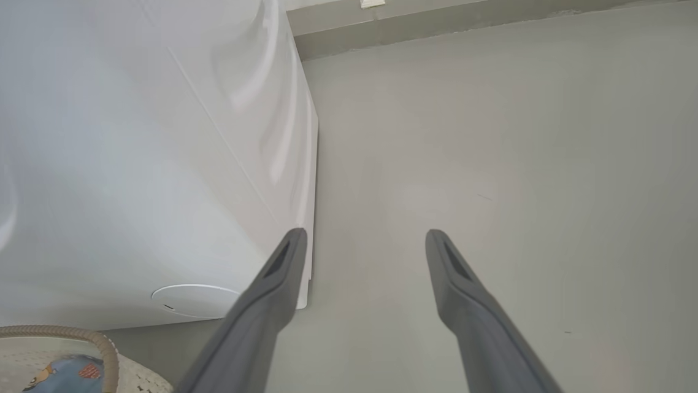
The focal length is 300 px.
The camera depth at the spot at (549, 204) is 436 millimeters.
The camera depth at the washing machine at (118, 151) is 170 millimeters.
The camera depth at the spot at (520, 292) is 368 millimeters.
The camera depth at the spot at (191, 222) is 227 millimeters.
